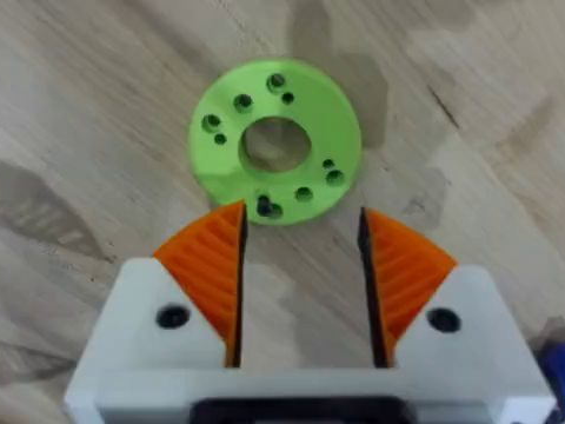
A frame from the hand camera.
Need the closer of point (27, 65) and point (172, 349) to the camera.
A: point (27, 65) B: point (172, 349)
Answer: B
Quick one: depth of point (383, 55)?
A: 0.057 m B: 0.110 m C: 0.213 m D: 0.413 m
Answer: C
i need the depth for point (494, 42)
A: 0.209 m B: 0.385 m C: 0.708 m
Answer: A
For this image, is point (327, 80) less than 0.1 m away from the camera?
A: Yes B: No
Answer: B
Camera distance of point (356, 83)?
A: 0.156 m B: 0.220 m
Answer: B
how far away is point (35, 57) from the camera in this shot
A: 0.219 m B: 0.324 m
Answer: A
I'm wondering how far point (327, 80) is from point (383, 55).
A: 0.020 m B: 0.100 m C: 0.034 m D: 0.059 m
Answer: C
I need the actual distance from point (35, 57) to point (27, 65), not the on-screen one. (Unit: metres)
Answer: 0.007 m
